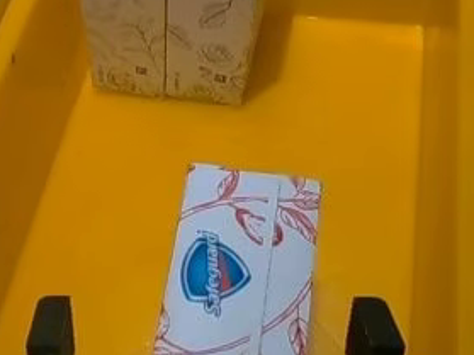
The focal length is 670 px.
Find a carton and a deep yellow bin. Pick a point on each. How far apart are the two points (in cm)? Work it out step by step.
Carton: pixel (230, 347), depth ≈ 15.0 cm
Deep yellow bin: pixel (53, 192), depth ≈ 29.5 cm
Gap in the image plane ≈ 7.3 cm
Depth gap = 29.5 - 15.0 = 14.5 cm
Distance = √(gap in the image plane² + depth gap²) = √(7.3² + 14.5²) = 16.2 cm
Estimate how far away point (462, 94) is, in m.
0.217
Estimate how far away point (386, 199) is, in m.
0.277
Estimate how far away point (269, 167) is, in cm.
29.2
